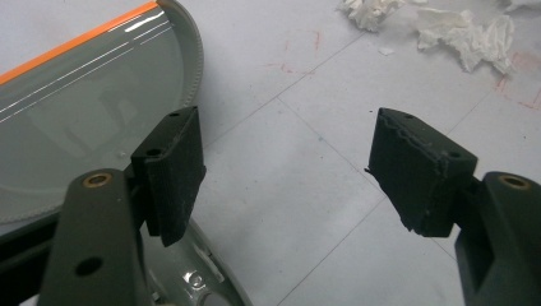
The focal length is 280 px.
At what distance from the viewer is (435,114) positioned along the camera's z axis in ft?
0.58

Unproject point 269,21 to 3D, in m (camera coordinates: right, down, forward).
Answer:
(-0.001, -0.105, 0.220)

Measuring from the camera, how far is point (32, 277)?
62 millimetres

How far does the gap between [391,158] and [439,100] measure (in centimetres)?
11.7

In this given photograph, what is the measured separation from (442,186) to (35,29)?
0.977ft

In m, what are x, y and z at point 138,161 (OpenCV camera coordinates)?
(-0.037, 0.002, 0.077)

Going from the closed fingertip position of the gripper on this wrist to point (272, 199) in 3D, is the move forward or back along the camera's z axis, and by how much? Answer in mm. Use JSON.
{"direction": "forward", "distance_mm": 50}

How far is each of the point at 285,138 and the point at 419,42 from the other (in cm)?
12.7

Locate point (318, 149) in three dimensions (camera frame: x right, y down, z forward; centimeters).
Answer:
(2.9, -0.2, 17.0)

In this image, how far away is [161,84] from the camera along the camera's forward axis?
0.20 meters

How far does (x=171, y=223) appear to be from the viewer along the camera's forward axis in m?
0.08

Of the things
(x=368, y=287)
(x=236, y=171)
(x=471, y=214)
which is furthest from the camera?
(x=236, y=171)

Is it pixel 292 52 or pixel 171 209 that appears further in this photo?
pixel 292 52

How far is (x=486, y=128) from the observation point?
17.2cm

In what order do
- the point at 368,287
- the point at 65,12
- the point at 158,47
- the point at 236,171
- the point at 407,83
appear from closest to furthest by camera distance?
the point at 368,287, the point at 236,171, the point at 407,83, the point at 158,47, the point at 65,12

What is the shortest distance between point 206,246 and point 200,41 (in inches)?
5.10

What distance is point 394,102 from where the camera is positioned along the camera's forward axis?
0.599ft

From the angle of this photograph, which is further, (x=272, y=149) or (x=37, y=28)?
(x=37, y=28)

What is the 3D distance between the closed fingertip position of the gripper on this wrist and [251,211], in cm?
6.2

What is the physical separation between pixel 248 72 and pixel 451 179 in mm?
155

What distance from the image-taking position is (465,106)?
0.588ft

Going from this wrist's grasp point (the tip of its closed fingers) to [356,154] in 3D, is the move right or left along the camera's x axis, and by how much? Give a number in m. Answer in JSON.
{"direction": "right", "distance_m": 0.047}

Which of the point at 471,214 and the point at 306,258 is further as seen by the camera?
the point at 306,258

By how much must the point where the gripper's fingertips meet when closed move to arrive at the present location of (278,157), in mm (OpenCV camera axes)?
(0, 7, 61)

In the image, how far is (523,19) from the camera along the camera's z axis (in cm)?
21.0

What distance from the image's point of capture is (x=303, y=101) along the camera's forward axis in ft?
0.61

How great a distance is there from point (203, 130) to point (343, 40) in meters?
0.12
